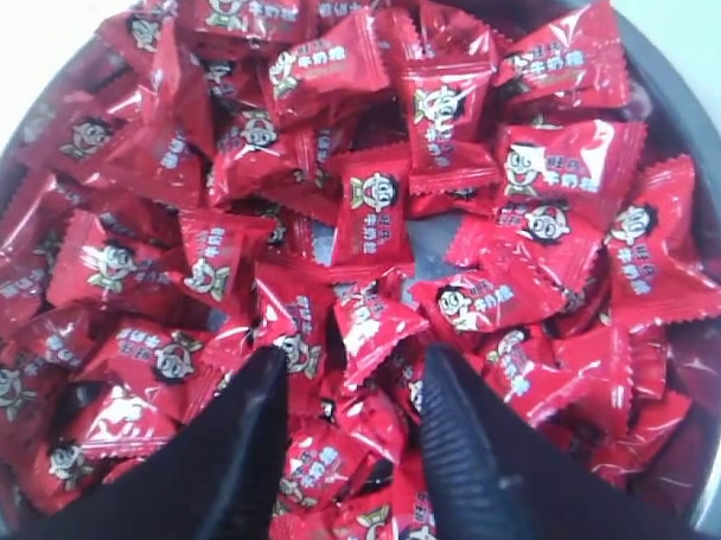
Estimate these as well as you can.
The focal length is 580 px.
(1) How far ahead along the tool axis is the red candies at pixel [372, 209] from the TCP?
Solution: Something like 77 mm.
